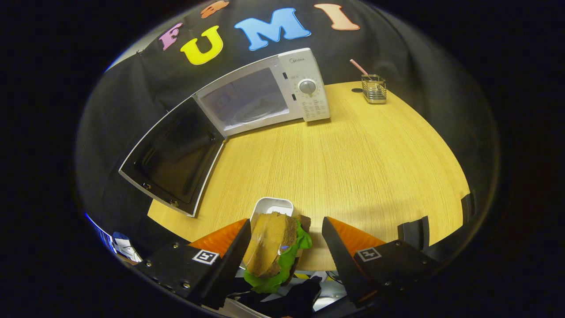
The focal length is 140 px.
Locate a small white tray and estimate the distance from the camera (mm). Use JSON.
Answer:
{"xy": [273, 206], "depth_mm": 287}

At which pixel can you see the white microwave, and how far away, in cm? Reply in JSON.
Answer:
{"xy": [265, 95], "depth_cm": 44.4}

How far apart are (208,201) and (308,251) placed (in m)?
0.313

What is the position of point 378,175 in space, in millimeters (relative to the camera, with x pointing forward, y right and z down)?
(250, 188, 25)

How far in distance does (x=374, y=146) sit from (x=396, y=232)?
0.223 meters

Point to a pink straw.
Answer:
(359, 67)

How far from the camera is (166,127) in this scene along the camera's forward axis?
0.274 meters

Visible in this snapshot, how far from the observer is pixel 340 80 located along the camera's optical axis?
0.603 m

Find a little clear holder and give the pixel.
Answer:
[374, 88]

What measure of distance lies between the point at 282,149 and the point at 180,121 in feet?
1.066

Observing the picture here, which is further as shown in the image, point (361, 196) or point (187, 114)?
point (187, 114)

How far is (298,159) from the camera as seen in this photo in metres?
0.349

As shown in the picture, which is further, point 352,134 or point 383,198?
point 352,134

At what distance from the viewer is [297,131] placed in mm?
414

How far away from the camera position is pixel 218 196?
0.366 m

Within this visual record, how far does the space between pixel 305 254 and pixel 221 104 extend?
22.22 inches

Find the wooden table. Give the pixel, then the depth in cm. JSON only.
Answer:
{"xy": [353, 154], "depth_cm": 30.2}

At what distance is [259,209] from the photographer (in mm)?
268

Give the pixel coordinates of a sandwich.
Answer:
(276,249)

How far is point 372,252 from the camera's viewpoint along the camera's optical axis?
0.204ft

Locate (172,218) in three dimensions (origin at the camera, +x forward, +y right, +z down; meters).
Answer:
(0.362, -0.408, 0.223)

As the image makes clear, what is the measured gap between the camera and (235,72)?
0.299 meters

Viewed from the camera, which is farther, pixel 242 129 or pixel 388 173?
pixel 242 129
